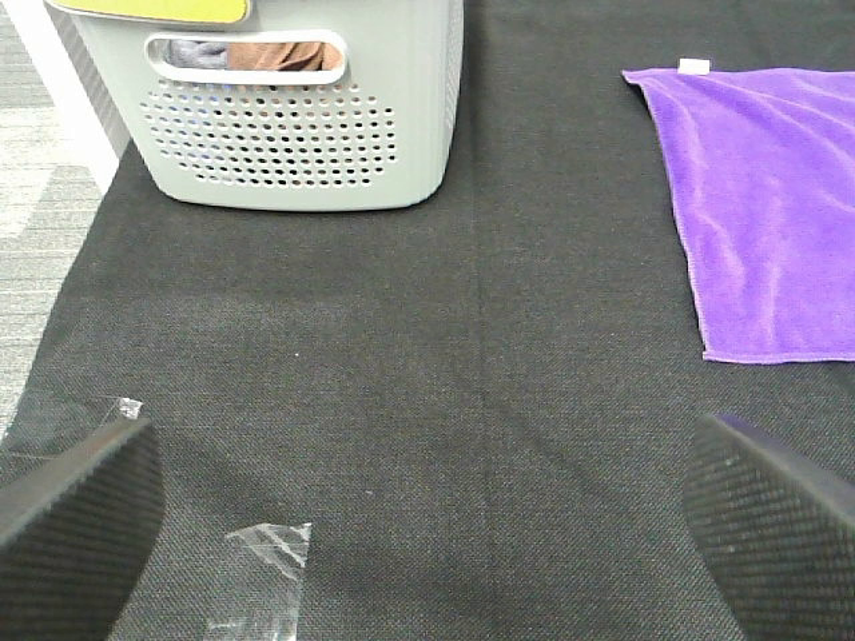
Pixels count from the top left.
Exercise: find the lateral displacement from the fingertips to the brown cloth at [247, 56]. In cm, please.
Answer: 10 centimeters left
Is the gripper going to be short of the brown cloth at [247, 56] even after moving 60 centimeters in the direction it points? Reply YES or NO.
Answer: NO
